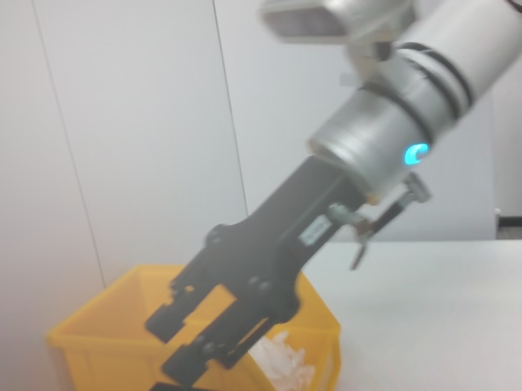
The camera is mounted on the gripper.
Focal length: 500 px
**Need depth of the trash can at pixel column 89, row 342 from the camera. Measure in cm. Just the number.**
40.1

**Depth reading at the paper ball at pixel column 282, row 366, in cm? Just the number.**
44.3

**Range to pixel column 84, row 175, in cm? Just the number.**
47.1

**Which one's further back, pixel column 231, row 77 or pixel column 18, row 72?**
pixel column 231, row 77

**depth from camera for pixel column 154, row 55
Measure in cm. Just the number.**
60.4

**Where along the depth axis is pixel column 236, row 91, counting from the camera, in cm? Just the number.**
81.8

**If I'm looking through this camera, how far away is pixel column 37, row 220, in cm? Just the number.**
41.4

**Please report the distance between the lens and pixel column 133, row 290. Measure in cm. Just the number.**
51.6

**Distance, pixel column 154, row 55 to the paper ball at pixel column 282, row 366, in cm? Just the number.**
38.8

